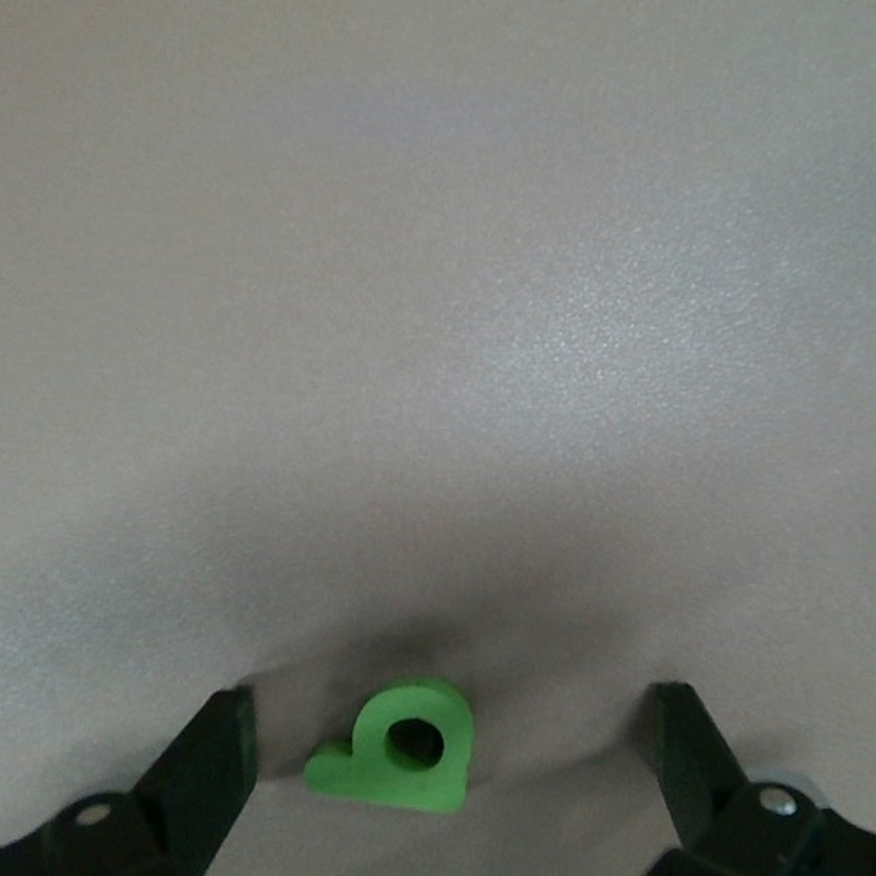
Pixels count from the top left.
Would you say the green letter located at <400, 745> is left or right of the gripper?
Left
